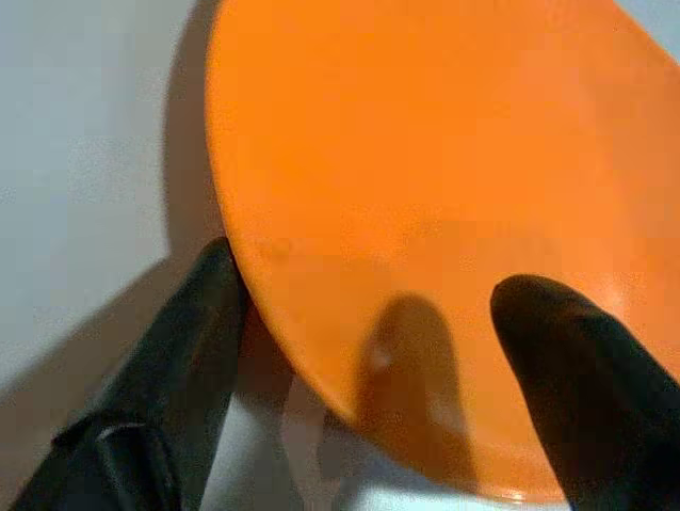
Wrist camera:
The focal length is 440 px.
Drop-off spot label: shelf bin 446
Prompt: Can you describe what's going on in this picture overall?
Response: A close-up view shows a glossy orange plate or shallow dish on a pale surface. Two dark gripper fingers reach in from the bottom, one beside the rim and the other over the orange surface. Shadows fall across both the dish and the pale surface.

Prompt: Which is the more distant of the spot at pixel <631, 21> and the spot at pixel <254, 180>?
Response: spot at pixel <631, 21>

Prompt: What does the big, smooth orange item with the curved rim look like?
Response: A plate or shallow dish

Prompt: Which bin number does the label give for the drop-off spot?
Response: Bin 446

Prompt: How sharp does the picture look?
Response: It looks rather soft and slightly blurry, with little fine detail.

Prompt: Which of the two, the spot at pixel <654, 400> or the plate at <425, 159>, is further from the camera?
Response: plate at <425, 159>

